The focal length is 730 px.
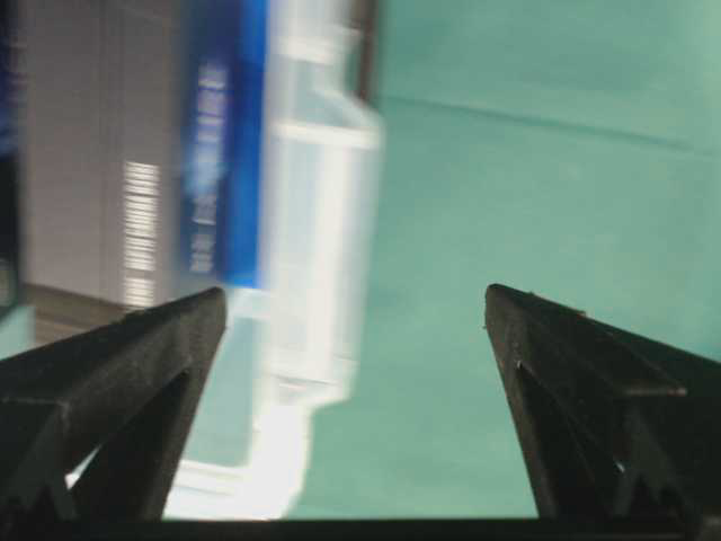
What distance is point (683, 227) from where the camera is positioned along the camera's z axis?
0.354m

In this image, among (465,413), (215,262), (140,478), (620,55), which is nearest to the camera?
(140,478)

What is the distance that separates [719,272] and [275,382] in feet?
0.820

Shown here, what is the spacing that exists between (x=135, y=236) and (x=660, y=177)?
0.242m

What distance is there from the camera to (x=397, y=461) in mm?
418

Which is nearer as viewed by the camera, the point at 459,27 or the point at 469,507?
the point at 459,27

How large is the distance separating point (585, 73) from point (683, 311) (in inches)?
5.16

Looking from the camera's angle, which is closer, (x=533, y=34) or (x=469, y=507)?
(x=533, y=34)

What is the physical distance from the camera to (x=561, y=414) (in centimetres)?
12.8

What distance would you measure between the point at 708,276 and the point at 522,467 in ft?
0.469

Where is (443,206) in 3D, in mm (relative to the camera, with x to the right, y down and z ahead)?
(43, -37, 361)

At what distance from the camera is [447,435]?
0.409m

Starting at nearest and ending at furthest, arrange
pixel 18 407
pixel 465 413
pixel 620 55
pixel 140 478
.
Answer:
pixel 18 407, pixel 140 478, pixel 620 55, pixel 465 413

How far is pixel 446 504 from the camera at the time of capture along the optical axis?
16.78 inches

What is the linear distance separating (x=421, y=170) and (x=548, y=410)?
0.238 metres

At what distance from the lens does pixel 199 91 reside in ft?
0.781

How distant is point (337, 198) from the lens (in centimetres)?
19.6

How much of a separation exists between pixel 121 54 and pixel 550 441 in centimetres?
17.2

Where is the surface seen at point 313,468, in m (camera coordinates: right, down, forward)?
(-0.025, 0.108, 0.425)

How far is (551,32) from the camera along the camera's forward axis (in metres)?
0.326

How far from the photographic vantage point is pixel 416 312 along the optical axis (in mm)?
383

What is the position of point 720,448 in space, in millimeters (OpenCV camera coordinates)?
(40, 18, 79)

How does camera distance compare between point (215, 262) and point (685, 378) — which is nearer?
point (685, 378)
